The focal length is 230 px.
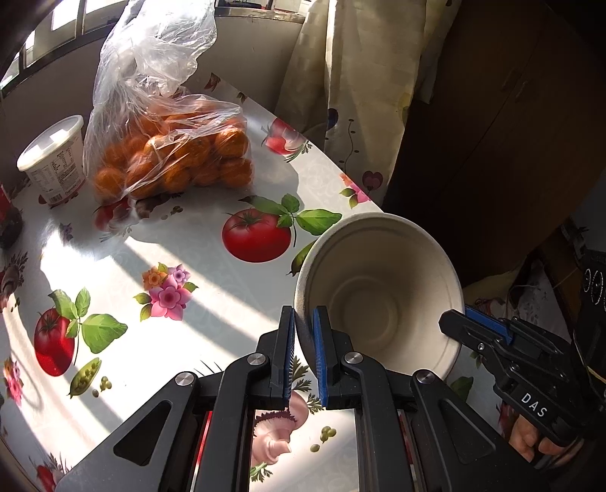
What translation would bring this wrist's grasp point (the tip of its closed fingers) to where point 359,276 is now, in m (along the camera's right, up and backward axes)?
(0.047, 0.017, -0.050)

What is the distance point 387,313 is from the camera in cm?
18.2

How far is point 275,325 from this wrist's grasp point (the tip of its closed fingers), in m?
0.062

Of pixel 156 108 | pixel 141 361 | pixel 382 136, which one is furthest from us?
pixel 382 136

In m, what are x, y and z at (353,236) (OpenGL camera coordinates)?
(0.036, 0.012, -0.160)

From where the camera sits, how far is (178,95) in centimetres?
20.6

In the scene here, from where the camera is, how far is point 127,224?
0.198m

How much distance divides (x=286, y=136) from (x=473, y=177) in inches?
27.62

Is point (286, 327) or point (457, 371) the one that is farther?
point (457, 371)

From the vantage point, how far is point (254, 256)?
0.705ft

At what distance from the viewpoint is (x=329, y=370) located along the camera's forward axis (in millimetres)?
74

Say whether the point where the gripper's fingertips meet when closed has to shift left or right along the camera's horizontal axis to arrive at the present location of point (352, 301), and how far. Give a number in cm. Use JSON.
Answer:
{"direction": "right", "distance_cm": 4.1}

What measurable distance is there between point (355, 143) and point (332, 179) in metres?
0.175

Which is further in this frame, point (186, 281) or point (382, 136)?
point (382, 136)

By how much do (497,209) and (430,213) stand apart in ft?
0.925

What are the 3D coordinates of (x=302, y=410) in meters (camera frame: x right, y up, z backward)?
(0.001, -0.120, -0.149)

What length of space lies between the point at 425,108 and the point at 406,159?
0.223m

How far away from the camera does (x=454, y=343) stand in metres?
0.134

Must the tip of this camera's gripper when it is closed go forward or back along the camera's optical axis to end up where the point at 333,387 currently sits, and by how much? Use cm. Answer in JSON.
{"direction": "back", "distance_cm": 6.2}

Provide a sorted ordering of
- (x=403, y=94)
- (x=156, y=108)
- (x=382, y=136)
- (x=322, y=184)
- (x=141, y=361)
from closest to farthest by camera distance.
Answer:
(x=141, y=361) < (x=156, y=108) < (x=322, y=184) < (x=403, y=94) < (x=382, y=136)

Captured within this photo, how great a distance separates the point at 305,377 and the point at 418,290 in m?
0.116

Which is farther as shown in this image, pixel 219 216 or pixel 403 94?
pixel 403 94

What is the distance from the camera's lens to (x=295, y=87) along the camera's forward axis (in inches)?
18.41

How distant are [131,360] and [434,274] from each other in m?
0.253

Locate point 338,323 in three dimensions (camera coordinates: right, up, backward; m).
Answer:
(0.028, -0.052, -0.169)

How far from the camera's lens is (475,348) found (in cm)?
11.3

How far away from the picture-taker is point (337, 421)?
149 mm
